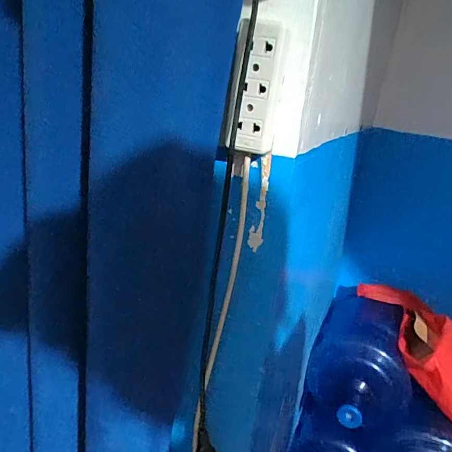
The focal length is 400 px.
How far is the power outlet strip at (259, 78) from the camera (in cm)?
36.5
